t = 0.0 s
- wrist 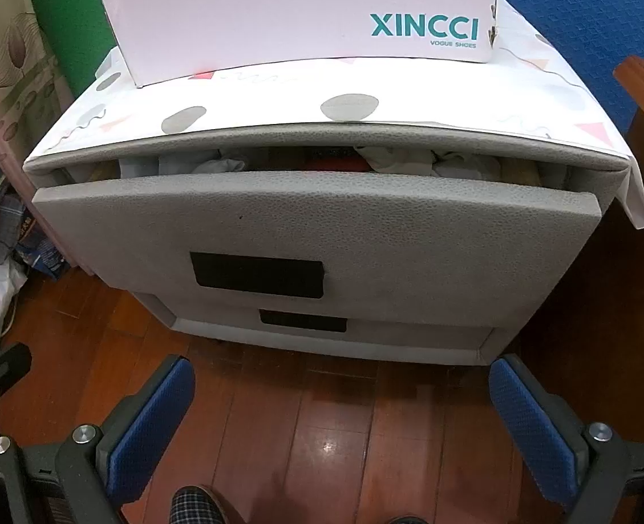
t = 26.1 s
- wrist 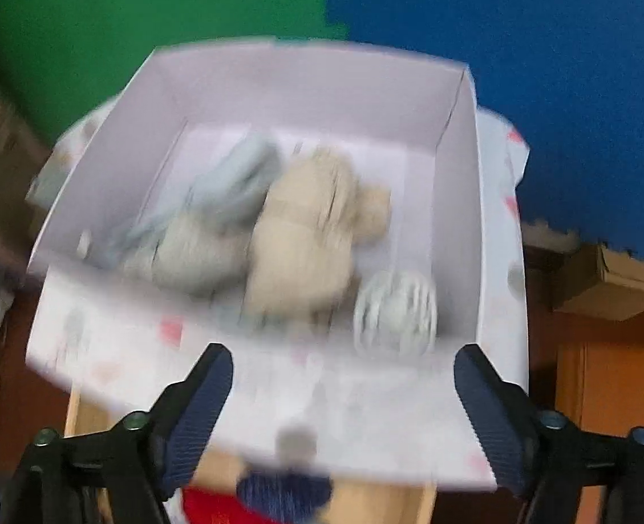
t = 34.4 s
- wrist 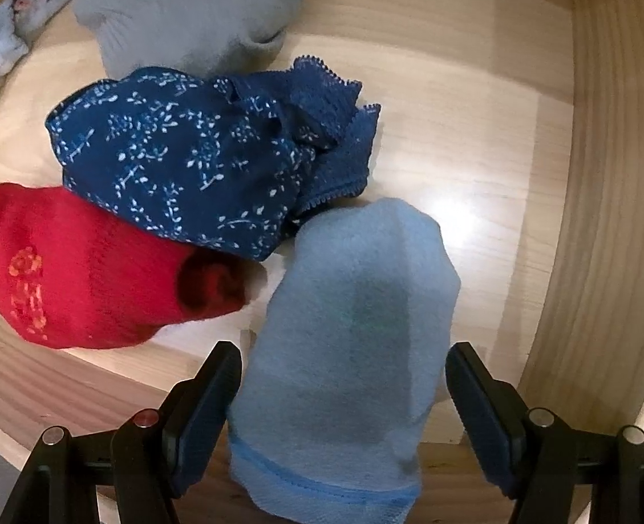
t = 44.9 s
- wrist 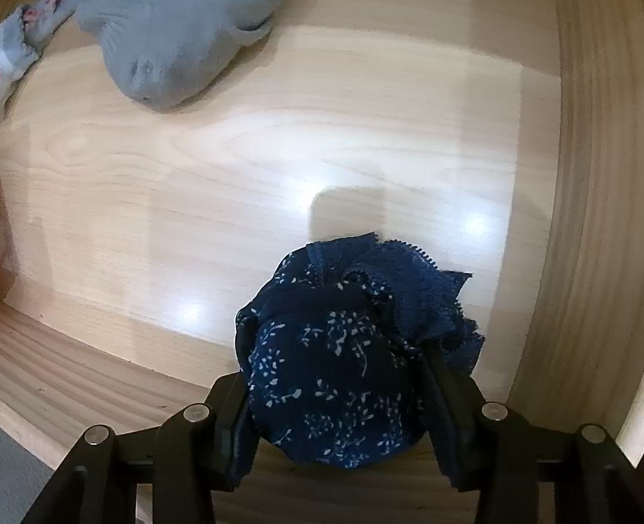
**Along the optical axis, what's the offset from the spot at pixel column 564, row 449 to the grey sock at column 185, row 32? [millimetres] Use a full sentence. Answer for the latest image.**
Along the viewing axis, the grey sock at column 185, row 32 lies beyond the spot at pixel column 564, row 449 by 39mm.

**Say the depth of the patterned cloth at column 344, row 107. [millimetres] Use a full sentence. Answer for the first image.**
The camera is separated from the patterned cloth at column 344, row 107 by 182mm.

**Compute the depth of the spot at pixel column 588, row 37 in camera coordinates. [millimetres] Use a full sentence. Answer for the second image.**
The camera sees the spot at pixel column 588, row 37 at a depth of 245mm.

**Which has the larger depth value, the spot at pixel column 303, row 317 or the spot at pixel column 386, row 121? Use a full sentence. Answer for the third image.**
Between the spot at pixel column 386, row 121 and the spot at pixel column 303, row 317, the one that lies farther from the camera is the spot at pixel column 386, row 121.

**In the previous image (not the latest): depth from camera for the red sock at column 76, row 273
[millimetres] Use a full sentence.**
The depth of the red sock at column 76, row 273 is 109mm.

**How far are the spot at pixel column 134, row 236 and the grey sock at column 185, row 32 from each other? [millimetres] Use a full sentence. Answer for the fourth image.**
The straight-line distance between the spot at pixel column 134, row 236 and the grey sock at column 185, row 32 is 84mm.

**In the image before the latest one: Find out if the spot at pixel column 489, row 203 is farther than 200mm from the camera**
no

